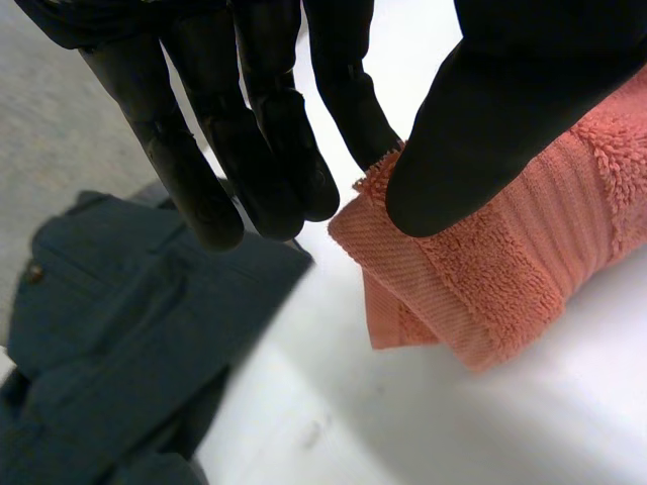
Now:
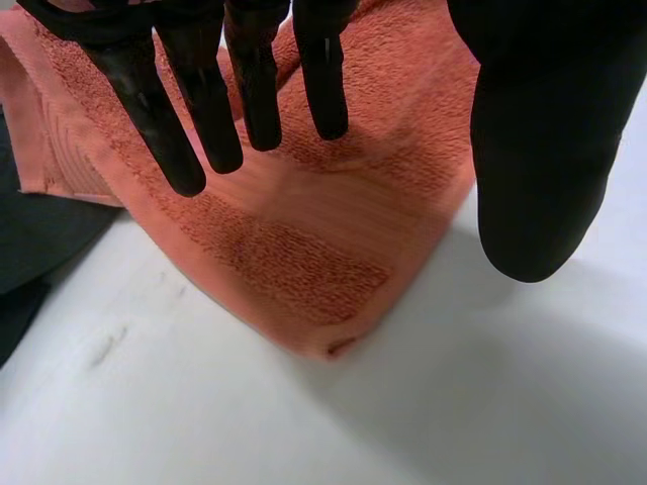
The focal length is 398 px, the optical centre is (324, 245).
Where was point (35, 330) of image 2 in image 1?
[232, 407]
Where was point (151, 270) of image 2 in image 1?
[340, 364]
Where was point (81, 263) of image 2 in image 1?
[261, 347]
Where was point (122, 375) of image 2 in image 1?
[339, 460]
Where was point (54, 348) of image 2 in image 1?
[257, 426]
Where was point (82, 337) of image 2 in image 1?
[285, 420]
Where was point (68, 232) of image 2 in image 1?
[251, 322]
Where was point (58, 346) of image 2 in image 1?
[261, 424]
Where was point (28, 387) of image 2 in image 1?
[242, 460]
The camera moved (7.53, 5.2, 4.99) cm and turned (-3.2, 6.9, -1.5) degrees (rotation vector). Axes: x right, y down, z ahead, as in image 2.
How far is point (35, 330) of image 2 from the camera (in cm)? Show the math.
Match in image 1: (232, 407)
Lens distortion: small
Without the rotation = (232, 407) rotated by (3.2, -6.9, 1.5) degrees = (178, 384)
Parallax in x = 178 − 35 = 143 px
Pixels from centre = 178 − 324 = -146 px
Depth = (focal length × move right − pixels from centre × move ahead) ÷ parallax = (398 × 7.53 − (-146) × 4.99) ÷ 143 = (2996.94 − (-728.54)) ÷ 143 = 3725.48 ÷ 143 = 26.1 cm
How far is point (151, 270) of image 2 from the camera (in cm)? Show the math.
Match in image 1: (340, 364)
Lens distortion: small
Without the rotation = (340, 364) rotated by (3.2, -6.9, 1.5) degrees = (289, 340)
Parallax in x = 289 − 151 = 138 px
Pixels from centre = 289 − 324 = -35 px
Depth = (focal length × move right − pixels from centre × move ahead) ÷ parallax = (398 × 7.53 − (-35) × 4.99) ÷ 138 = (2996.94 − (-174.65)) ÷ 138 = 3171.59 ÷ 138 = 23.0 cm
